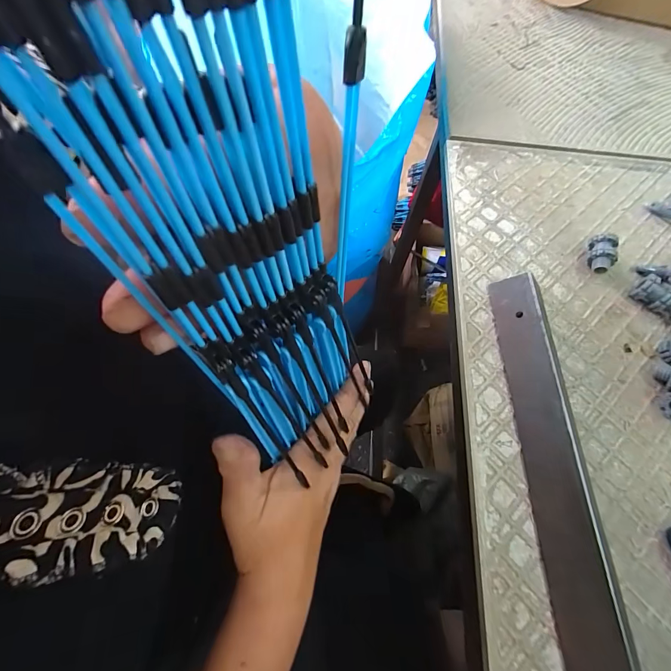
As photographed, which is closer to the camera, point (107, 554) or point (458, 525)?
point (107, 554)

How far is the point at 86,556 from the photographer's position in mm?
157

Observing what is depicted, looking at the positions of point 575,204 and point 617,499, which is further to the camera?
point 575,204

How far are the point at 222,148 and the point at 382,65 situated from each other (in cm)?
64.2

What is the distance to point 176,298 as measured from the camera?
0.331 feet

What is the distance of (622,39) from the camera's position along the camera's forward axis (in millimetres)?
475

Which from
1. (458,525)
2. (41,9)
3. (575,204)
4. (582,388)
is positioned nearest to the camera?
(41,9)

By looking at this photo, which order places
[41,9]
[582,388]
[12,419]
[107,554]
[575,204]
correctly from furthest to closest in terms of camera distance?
[575,204], [582,388], [107,554], [12,419], [41,9]

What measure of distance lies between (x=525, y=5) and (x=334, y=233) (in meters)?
0.62

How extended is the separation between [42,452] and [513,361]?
0.31 meters

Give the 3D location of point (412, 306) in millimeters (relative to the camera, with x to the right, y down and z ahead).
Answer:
(232, -87, 1014)

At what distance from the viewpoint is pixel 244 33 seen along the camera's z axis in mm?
72

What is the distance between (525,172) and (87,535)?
0.48 meters

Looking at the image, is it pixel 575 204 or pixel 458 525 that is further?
pixel 458 525

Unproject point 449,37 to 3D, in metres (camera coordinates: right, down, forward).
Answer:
(0.159, -0.414, 0.469)

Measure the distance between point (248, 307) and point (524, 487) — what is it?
24.7 cm

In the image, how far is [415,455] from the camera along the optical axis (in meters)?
0.96

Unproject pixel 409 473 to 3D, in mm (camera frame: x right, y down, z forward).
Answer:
(191, 357, 877)

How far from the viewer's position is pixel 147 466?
186 millimetres

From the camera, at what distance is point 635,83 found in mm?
438

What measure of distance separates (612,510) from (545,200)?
295mm

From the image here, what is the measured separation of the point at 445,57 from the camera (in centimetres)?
45.2

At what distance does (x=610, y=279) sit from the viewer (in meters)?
0.33
